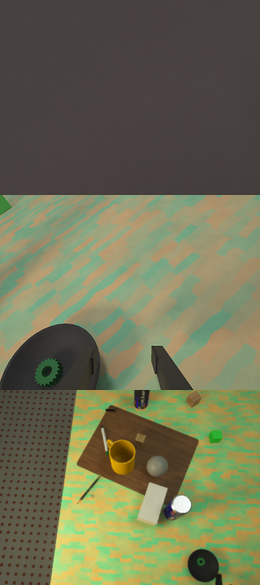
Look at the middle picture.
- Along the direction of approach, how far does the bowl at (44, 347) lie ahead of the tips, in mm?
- Around 43mm forward.
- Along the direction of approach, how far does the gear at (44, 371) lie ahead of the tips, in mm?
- Around 27mm forward.
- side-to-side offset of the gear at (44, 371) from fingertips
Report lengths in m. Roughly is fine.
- Looks like 0.07m to the left.
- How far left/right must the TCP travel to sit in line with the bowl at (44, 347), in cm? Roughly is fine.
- 8cm to the left, approximately.
